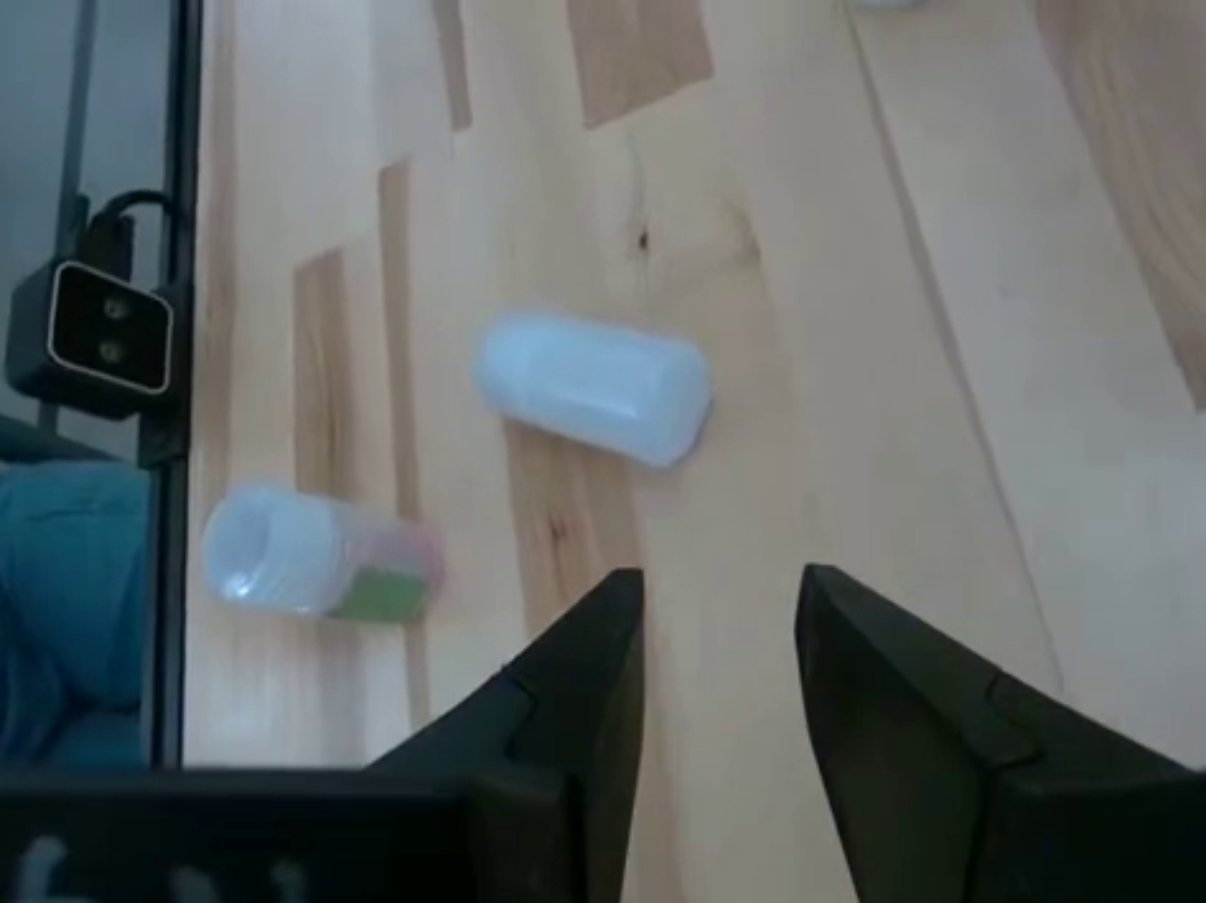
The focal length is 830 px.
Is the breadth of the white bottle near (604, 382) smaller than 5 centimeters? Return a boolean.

True

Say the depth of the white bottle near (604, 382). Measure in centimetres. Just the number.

21.5

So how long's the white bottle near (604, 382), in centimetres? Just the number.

6.6

